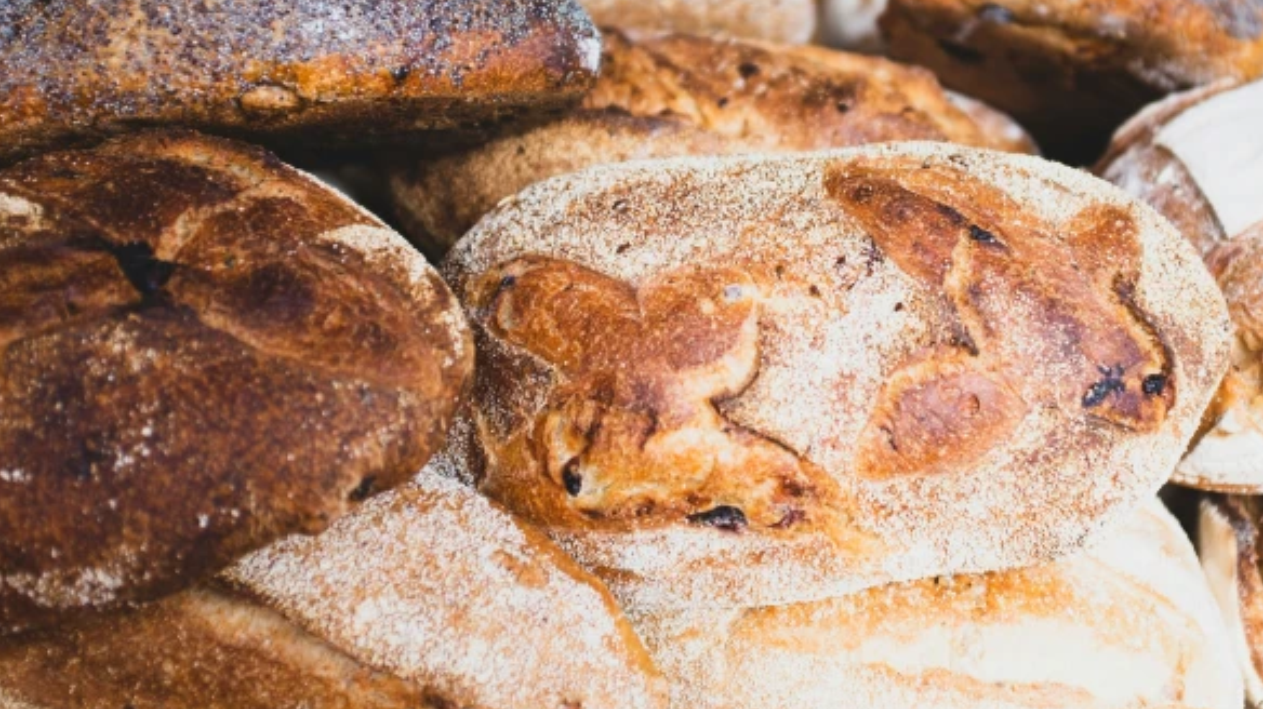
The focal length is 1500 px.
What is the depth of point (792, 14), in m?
0.745
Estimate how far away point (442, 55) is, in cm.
52.8
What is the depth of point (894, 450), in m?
0.499
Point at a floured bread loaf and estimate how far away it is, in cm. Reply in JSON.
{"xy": [829, 366], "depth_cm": 50.3}
